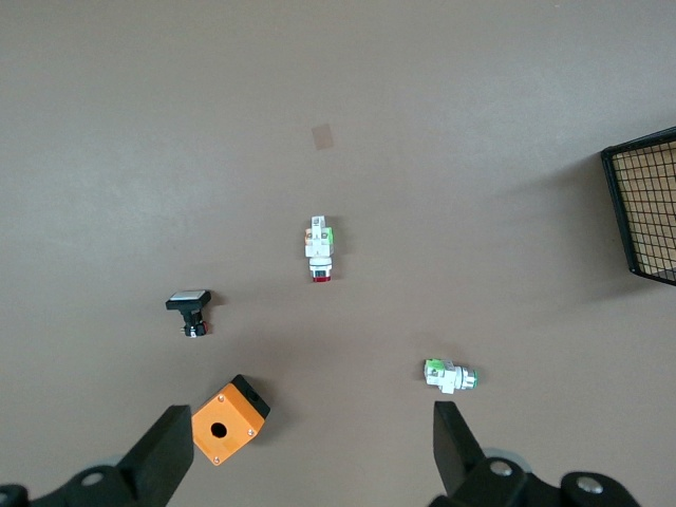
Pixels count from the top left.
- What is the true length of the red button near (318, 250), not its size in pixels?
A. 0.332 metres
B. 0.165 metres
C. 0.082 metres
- C
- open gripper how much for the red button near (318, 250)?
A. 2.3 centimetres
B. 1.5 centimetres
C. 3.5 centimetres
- C
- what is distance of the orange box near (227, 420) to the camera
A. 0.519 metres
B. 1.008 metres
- A
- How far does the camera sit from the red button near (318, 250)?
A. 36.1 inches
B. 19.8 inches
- B
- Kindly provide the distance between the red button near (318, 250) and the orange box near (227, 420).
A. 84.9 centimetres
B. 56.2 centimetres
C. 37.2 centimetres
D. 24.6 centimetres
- D
